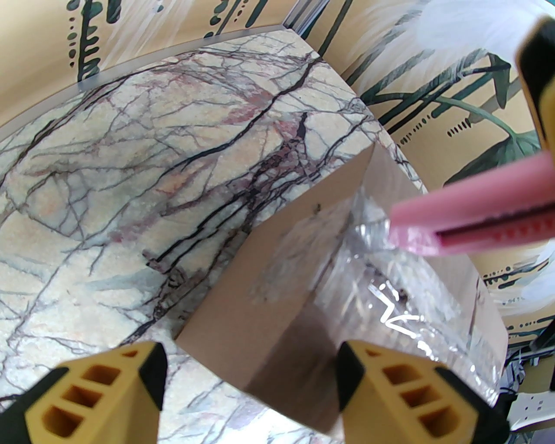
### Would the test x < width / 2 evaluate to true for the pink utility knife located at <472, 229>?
No.

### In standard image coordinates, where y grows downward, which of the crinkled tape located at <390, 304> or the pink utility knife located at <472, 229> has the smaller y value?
The pink utility knife.

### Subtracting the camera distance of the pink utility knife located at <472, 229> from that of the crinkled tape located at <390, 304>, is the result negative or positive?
Positive.

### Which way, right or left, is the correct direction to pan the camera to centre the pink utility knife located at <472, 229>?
Right.

